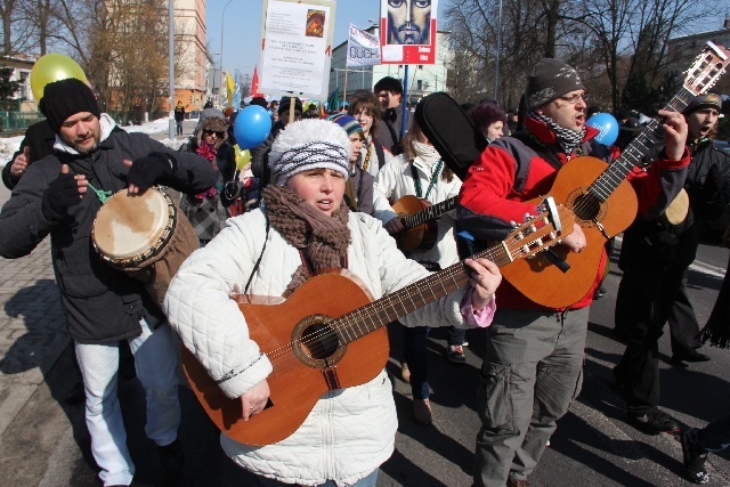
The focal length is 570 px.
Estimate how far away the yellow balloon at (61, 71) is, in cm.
303.4
